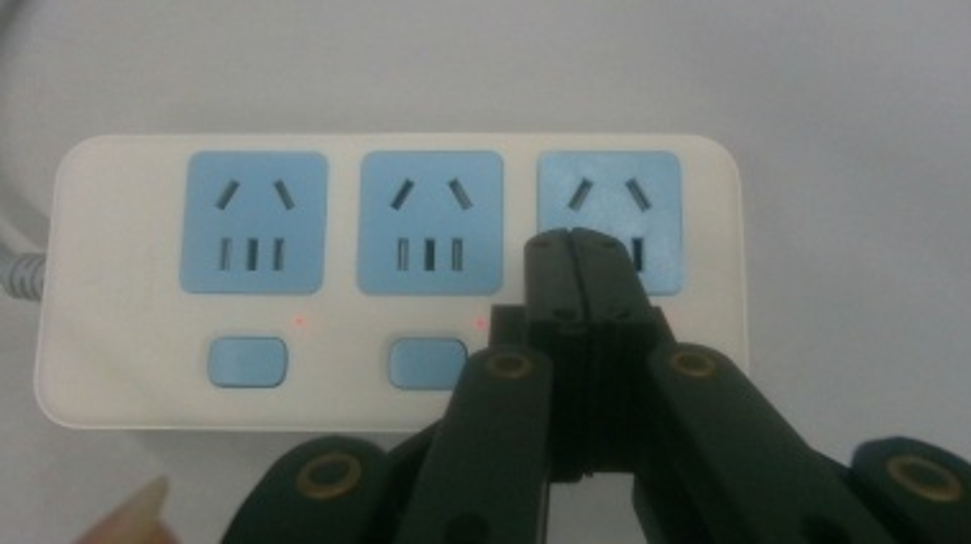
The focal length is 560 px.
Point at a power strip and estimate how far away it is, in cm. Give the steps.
Pixel: (282, 269)
Endpoints: (46, 284), (741, 280)
Span in pixels = sqrt((741 - 46)^2 + (284 - 280)^2) = 695 px
True span ≈ 16.4 cm
Distance from the camera = focal length * true span / span in pixels = 560 * 16.4 / 695 = 13.2 cm
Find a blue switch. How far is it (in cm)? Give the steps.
Pixel: (249, 358)
Endpoints: (208, 362), (287, 362)
Span in pixels = 287 - 208 = 79 px
True span ≈ 1.8 cm
Distance from the camera = focal length * true span / span in pixels = 560 * 1.8 / 79 = 12.8 cm
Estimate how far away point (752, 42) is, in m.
0.168
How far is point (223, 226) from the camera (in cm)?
13.1
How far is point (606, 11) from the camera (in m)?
0.169
